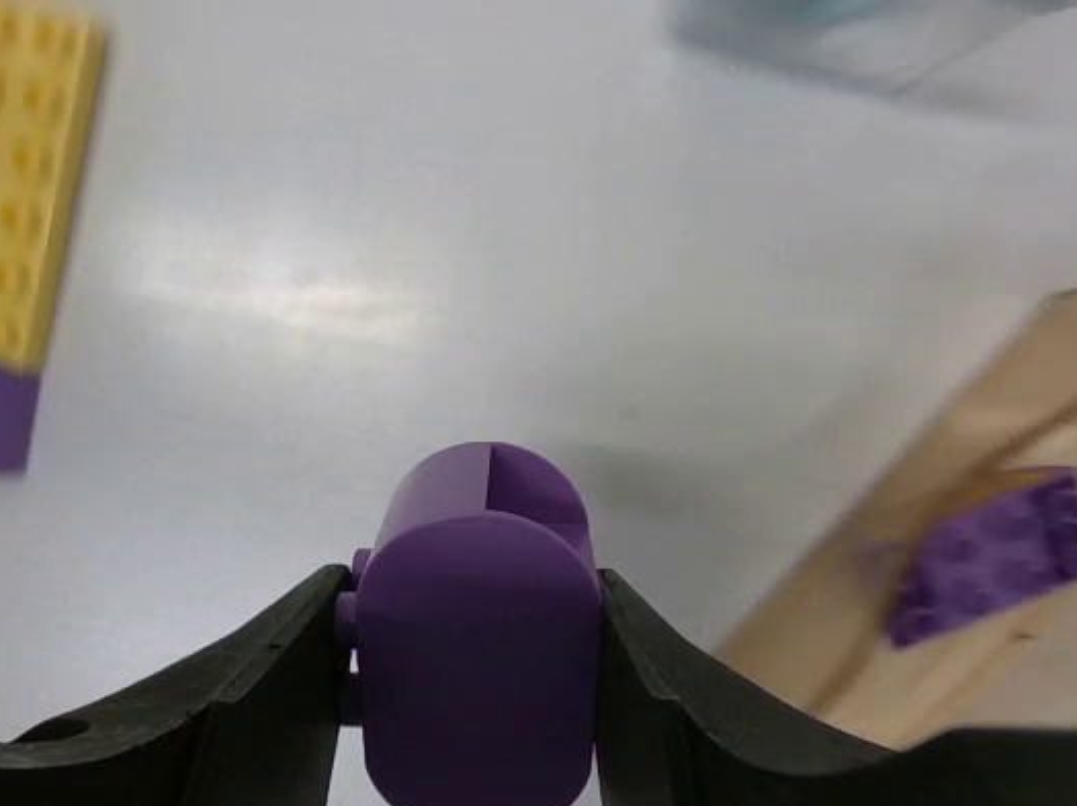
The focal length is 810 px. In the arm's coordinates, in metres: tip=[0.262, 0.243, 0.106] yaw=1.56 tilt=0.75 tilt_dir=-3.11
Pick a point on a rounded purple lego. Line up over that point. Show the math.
Rounded purple lego: pixel (478, 676)
Going straight down, the gripper lands at: (467, 588)
Error right in the picture ≈ 0.003 m
Error up in the picture ≈ -0.008 m
Picture right, in the arm's axes = (cos(yaw), sin(yaw)) = (cos(1.56), sin(1.56)) = (0.011, 1.000)
Picture up, in the arm's axes = (-sin(yaw), cos(yaw)) = (-1.000, 0.011)
Move = error right × picture right + error up × picture up = 0.003 × (0.011, 1.000) + (-0.008) × (-1.000, 0.011) = (0.008, 0.003) m
Goal = tip + move = (0.262, 0.243) + (0.008, 0.003) = (0.270, 0.246) m
Distance to move = √(0.008² + 0.003²) = 0.009 m
Already lined up (within 0.02 m)? 0.009 < 0.02, so yes
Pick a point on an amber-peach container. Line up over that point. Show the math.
Amber-peach container: pixel (1035, 387)
Going straight down, the gripper lands at: (467, 588)
Error right in the picture ≈ 0.159 m
Error up in the picture ≈ 0.037 m
Picture right, in the arm's axes = (cos(yaw), sin(yaw)) = (cos(1.56), sin(1.56)) = (0.011, 1.000)
Picture up, in the arm's axes = (-sin(yaw), cos(yaw)) = (-1.000, 0.011)
Move = error right × picture right + error up × picture up = 0.159 × (0.011, 1.000) + 0.037 × (-1.000, 0.011) = (-0.035, 0.159) m
Goal = tip + move = (0.262, 0.243) + (-0.035, 0.159) = (0.227, 0.402) m
Distance to move = √((-0.035)² + 0.159²) = 0.163 m
Already lined up (within 0.02 m)? 0.163 ≥ 0.02, so no
